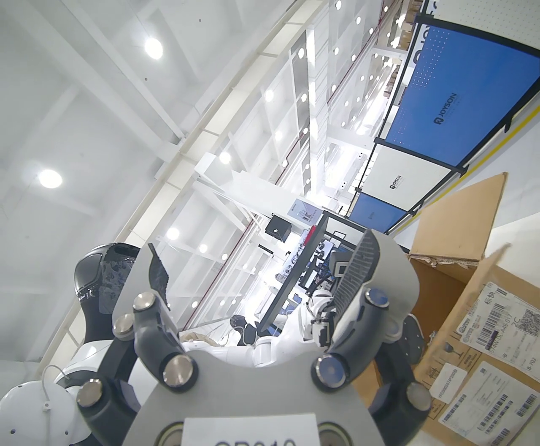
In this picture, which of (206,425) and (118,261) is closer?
(206,425)

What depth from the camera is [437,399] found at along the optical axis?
242 mm

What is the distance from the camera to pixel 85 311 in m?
0.503

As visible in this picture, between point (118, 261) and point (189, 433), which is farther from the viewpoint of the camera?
point (118, 261)

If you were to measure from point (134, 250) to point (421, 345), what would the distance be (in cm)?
69.0

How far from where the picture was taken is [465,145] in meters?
2.119

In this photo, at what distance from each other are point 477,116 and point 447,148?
0.477 m

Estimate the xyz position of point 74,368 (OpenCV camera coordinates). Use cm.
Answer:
(-36.4, 28.4, 36.5)

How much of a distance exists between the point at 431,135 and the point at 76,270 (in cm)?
321.7

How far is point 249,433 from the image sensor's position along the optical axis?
50 mm

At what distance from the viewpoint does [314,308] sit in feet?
1.343

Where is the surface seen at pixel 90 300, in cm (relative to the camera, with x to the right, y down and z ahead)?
(-43.7, 20.0, 49.9)

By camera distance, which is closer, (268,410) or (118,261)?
(268,410)

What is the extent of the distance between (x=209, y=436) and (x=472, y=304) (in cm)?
34.1

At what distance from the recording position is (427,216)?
1.491 ft

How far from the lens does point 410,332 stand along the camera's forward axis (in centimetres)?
24.0

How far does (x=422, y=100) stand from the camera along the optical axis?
2.011 meters

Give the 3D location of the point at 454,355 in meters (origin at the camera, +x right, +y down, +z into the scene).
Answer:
(0.243, 0.171, 0.241)

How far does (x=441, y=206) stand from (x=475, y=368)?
285mm

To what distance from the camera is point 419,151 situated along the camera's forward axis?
251.2 cm

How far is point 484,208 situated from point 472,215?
2.5cm
